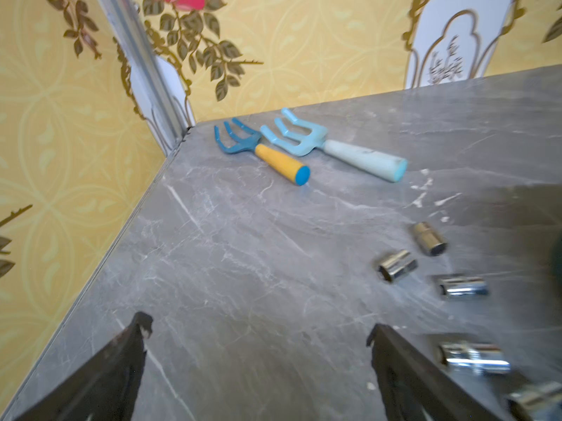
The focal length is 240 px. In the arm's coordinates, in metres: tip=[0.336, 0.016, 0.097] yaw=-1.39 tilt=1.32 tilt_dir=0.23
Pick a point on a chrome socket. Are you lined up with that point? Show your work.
Chrome socket: pixel (478, 358)
Going straight down, the gripper lands at: (284, 396)
Offset right in the picture ~ 0.119 m
Offset up in the picture ~ 0.009 m
Picture right, in the arm's axes = (cos(yaw), sin(yaw)) = (cos(-1.39), sin(-1.39)) = (0.180, -0.984)
Picture up, in the arm's axes = (-sin(yaw), cos(yaw)) = (0.984, 0.180)
Move = offset right * picture right + offset up * picture up = 0.119 * (0.180, -0.984) + 0.009 * (0.984, 0.180) = (0.030, -0.115) m
New position = tip + move = (0.336, 0.016) + (0.030, -0.115) = (0.366, -0.099) m
Length of the move = sqrt(0.030**2 + (-0.115)**2) = 0.119 m
Lined up (within 0.02 m)? 0.119 >= 0.02, so no
